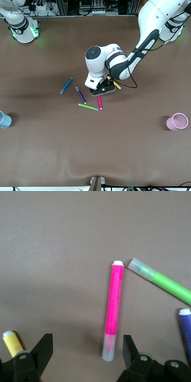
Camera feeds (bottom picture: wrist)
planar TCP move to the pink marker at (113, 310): right: 3.1 cm, up: 2.8 cm
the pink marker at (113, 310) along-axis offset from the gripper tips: 4.3 cm
